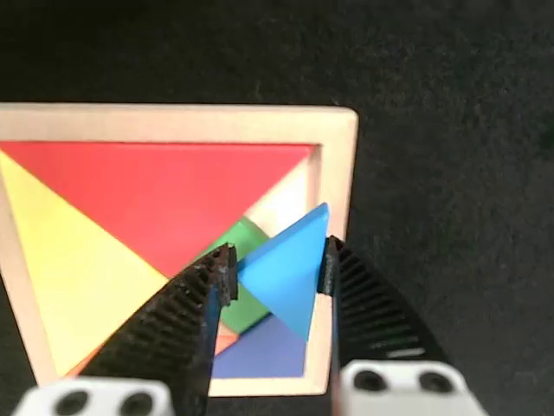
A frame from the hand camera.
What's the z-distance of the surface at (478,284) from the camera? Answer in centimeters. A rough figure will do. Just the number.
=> 16
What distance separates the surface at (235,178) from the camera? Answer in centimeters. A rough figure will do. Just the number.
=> 13
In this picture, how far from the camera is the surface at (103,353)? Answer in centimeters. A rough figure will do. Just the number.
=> 8
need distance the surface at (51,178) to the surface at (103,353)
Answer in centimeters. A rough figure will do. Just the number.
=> 7
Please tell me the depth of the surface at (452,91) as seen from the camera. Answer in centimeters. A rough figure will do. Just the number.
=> 13
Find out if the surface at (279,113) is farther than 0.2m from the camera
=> No
